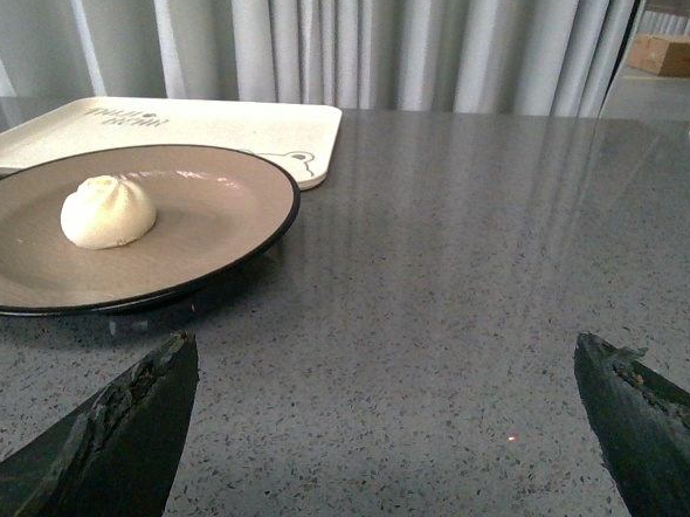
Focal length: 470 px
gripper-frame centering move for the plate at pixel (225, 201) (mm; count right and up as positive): (-95, -82)
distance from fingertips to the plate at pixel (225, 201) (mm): 277
